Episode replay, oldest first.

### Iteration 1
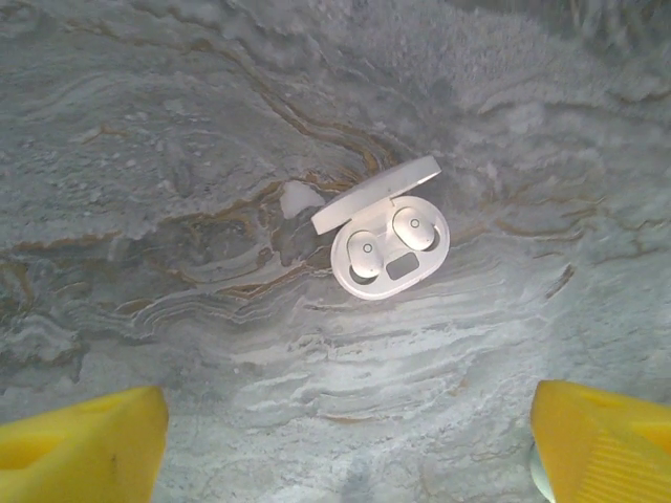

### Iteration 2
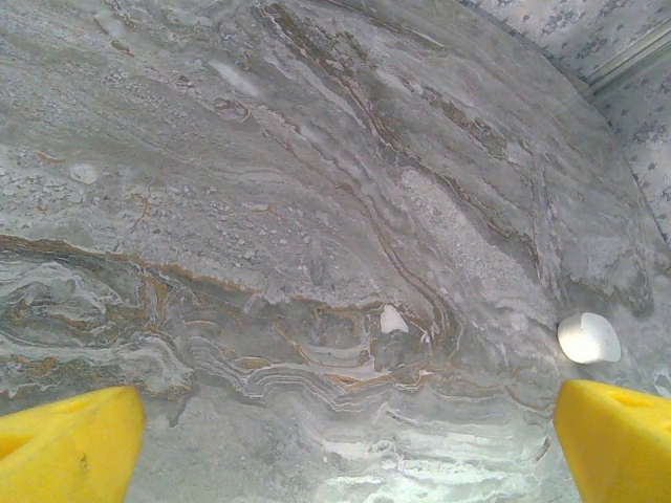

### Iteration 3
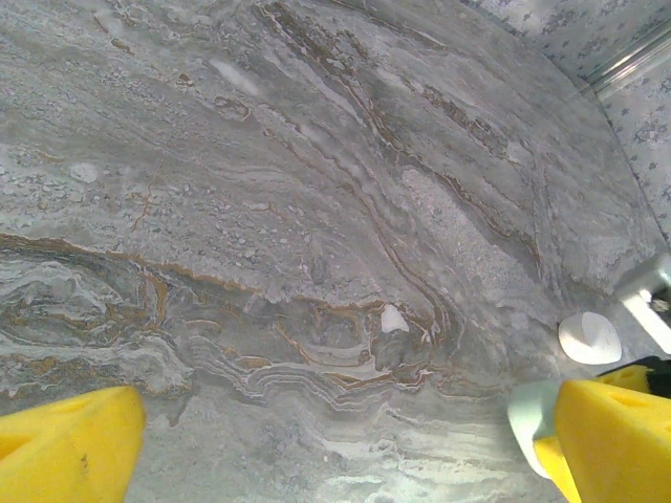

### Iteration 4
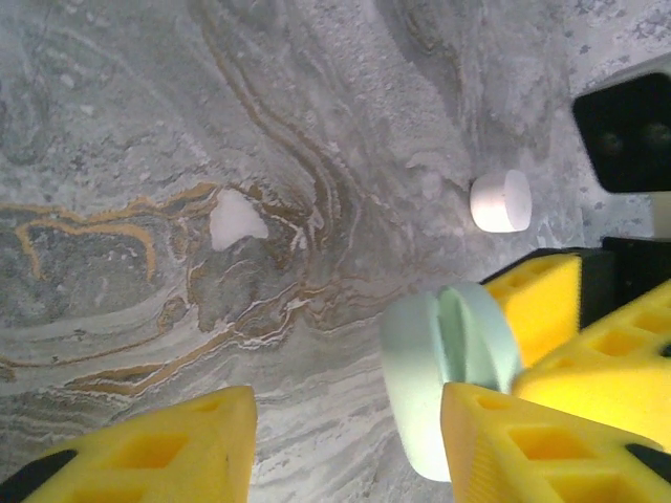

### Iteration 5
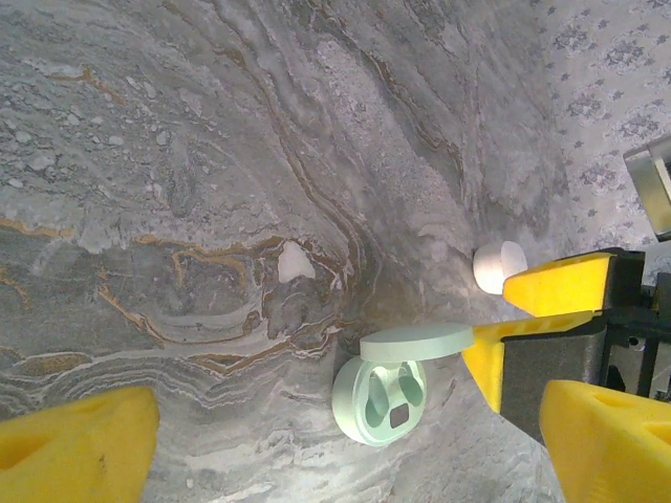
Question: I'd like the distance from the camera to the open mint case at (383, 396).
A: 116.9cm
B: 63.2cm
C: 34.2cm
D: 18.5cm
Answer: D

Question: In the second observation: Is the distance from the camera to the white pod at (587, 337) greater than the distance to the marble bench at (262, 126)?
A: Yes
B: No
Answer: A

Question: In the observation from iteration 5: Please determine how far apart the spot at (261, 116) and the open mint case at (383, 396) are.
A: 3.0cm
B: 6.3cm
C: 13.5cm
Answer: C

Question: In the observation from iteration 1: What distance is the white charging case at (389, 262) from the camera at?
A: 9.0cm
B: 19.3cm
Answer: B

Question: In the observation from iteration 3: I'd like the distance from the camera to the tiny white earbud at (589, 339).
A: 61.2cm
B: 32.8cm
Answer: B

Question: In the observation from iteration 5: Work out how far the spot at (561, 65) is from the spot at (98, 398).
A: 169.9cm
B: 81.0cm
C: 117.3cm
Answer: B

